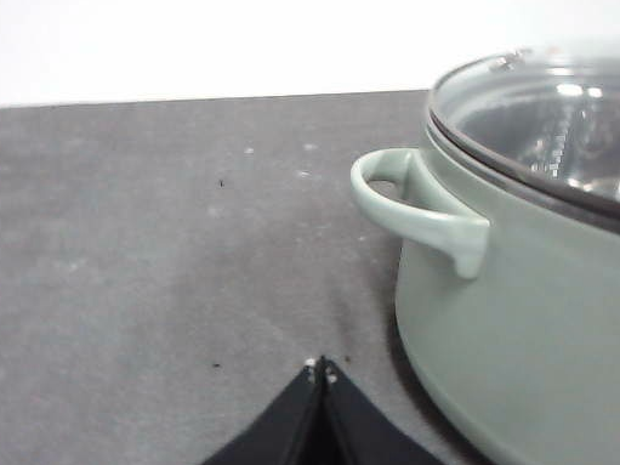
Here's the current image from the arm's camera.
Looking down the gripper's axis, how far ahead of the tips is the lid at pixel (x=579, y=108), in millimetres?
219 millimetres
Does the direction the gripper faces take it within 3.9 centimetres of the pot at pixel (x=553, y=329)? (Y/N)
N
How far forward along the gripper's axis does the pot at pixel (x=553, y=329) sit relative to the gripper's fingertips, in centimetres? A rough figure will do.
5 centimetres
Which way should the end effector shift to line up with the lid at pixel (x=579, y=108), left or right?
right
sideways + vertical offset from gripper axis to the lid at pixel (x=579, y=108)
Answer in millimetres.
right: 150 millimetres; up: 46 millimetres
